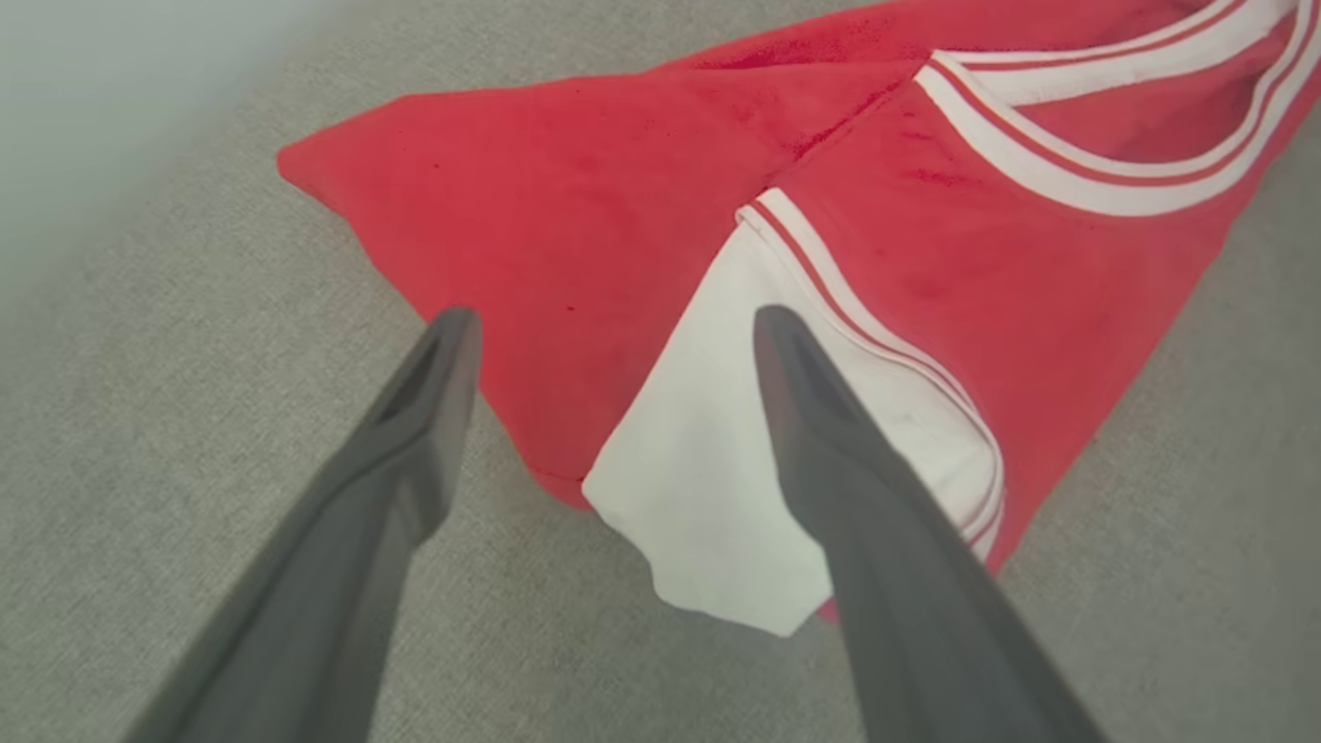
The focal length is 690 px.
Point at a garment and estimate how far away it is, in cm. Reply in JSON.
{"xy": [947, 167], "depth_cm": 23.7}
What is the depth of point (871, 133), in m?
0.242
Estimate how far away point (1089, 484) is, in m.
0.221
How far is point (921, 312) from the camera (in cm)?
22.9
